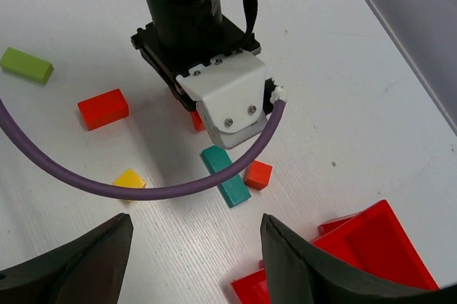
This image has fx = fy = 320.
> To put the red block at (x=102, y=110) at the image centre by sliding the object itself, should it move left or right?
right
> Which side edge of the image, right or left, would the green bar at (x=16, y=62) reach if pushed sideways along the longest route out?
right
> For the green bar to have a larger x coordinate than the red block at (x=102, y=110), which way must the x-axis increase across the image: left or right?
left
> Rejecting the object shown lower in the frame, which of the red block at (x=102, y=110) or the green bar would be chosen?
the green bar
